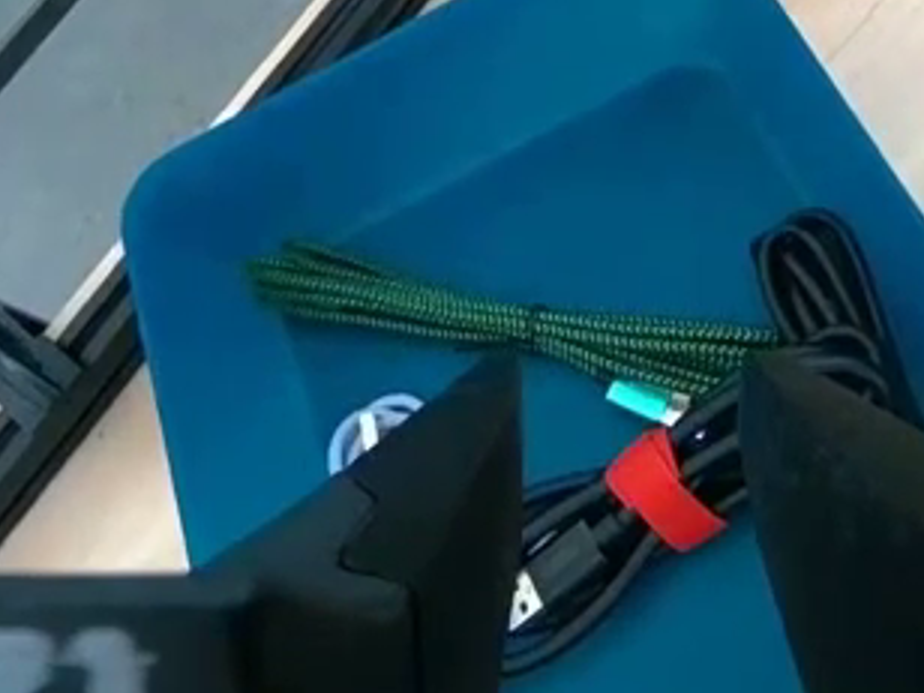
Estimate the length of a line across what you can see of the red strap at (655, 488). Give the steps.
Actual size ≈ 3.0 cm
Edge pixels: (629, 448), (695, 548)
Size in the image = sqrt((695 - 629)^2 + (548 - 448)^2) = 120 px
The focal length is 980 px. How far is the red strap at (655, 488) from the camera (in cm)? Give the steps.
Distance from the camera = focal length * actual size / size in the image = 980 * 3.0 / 120 = 24.5 cm
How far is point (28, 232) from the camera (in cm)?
150.7
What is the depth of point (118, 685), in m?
0.04
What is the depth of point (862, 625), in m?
0.07
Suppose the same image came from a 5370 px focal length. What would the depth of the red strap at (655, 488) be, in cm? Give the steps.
Distance from the camera = focal length * actual size / size in the image = 5370 * 3.0 / 120 = 134.2 cm
